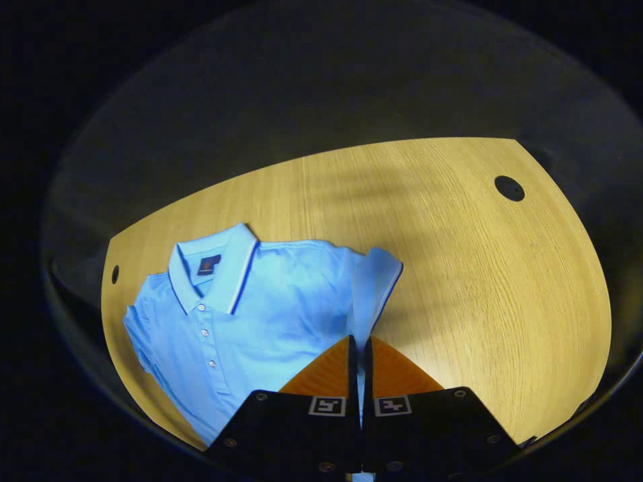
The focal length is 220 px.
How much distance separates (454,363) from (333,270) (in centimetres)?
16.9

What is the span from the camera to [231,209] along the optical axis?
1.030 feet

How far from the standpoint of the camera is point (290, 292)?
0.736 feet

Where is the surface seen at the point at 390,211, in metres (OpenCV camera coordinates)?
(0.081, -0.039, 0.240)

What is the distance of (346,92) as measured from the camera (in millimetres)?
198

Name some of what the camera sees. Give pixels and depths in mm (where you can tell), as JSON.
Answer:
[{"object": "shirt", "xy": [248, 321], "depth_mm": 214}, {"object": "sleeve", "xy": [374, 288]}]

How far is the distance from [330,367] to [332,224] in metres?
0.184

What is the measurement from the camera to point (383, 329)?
0.181 metres

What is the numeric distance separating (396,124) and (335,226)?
198 mm

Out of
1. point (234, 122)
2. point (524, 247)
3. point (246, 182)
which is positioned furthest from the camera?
point (246, 182)

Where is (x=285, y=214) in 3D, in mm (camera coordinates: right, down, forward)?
(-48, -39, 279)

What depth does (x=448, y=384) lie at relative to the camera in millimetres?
133

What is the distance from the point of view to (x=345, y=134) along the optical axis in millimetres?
283

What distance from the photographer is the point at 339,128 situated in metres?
0.268

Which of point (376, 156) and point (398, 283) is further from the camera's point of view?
point (376, 156)

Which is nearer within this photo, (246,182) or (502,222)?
(502,222)

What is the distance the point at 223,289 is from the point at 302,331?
0.110 m

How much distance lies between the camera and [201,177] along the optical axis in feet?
1.090
